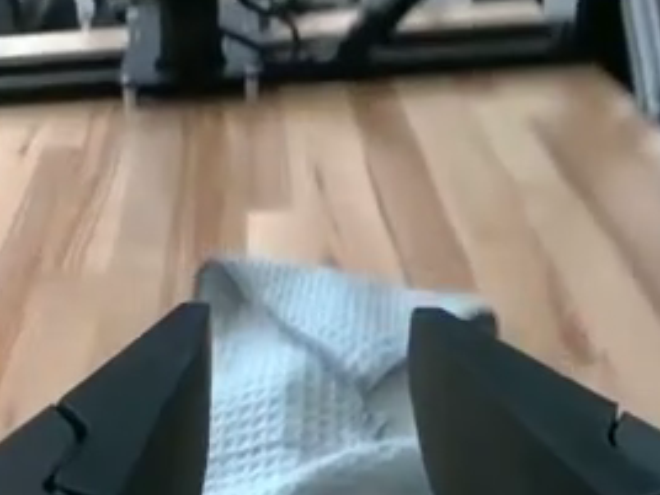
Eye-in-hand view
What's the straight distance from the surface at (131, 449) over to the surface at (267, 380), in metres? approx. 0.330 metres
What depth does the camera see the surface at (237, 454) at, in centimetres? approx. 36.5 centimetres
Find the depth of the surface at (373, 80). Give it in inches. approx. 29.0 inches
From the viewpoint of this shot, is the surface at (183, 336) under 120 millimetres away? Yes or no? yes
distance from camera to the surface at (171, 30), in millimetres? approx. 697 millimetres
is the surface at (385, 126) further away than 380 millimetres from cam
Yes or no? yes
